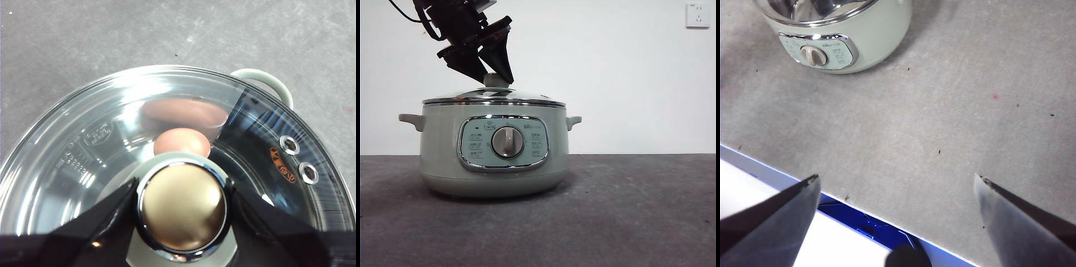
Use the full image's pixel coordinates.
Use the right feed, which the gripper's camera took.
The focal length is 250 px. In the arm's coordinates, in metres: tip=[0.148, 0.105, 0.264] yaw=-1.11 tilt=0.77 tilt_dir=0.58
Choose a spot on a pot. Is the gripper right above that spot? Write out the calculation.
Pot: at (870, 39)
Going straight down, the gripper lands at: (919, 216)
Gap right in the image: about -0.068 m
Gap up in the image: about 0.249 m
Image right, in the arm's axes = (cos(yaw), sin(yaw)) = (cos(-1.11), sin(-1.11)) = (0.445, -0.896)
Image up, in the arm's axes = (-sin(yaw), cos(yaw)) = (0.896, 0.445)
Move = gap right * image right + gap up * image up = -0.068 * (0.445, -0.896) + 0.249 * (0.896, 0.445) = (0.193, 0.172) m
Goal = tip + move = (0.148, 0.105) + (0.193, 0.172) = (0.341, 0.277) m
Distance to move = sqrt(0.193^2 + 0.172^2) = 0.259 m
Lined up (within 0.02 m)? 0.259 >= 0.02, so no
